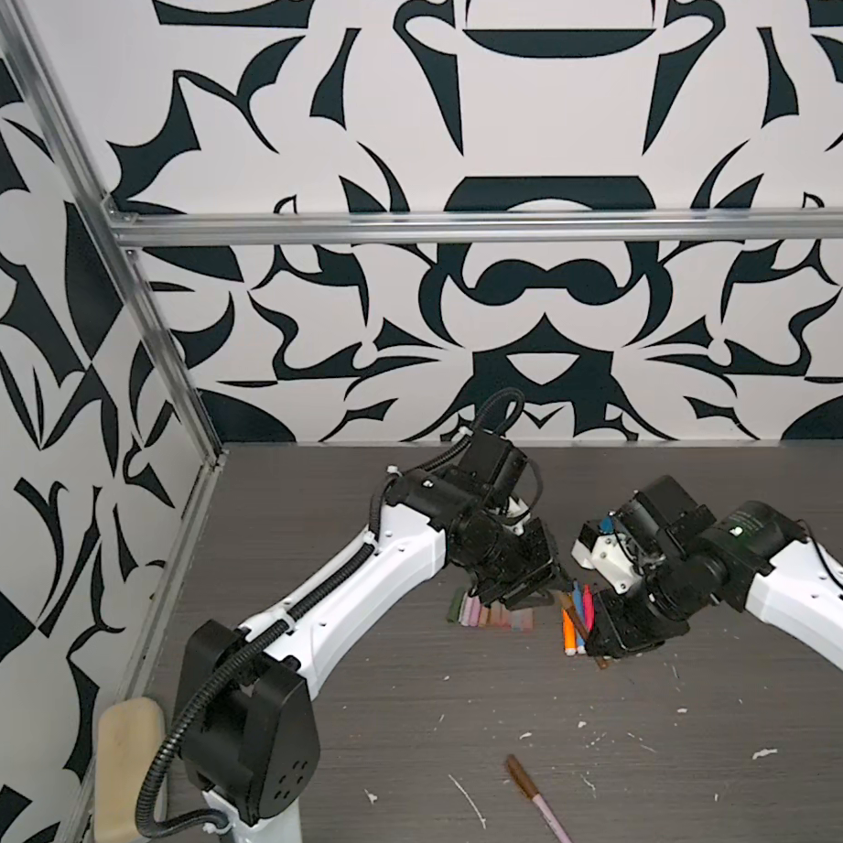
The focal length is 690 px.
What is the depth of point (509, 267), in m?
1.006
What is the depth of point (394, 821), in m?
0.846
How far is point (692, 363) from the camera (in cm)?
116.6
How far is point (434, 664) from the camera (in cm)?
97.2
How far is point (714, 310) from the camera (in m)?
1.078
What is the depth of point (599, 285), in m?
1.042
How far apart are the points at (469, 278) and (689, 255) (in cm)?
32.4
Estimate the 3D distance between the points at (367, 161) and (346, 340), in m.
0.295
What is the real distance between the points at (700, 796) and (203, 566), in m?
0.793
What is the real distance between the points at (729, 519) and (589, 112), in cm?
57.6
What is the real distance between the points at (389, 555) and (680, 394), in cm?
79.6
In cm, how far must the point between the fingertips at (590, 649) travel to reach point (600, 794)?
20.7
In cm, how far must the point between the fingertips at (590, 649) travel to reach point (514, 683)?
21.3
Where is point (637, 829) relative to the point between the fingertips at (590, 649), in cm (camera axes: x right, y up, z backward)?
6.1, -22.3, -4.7
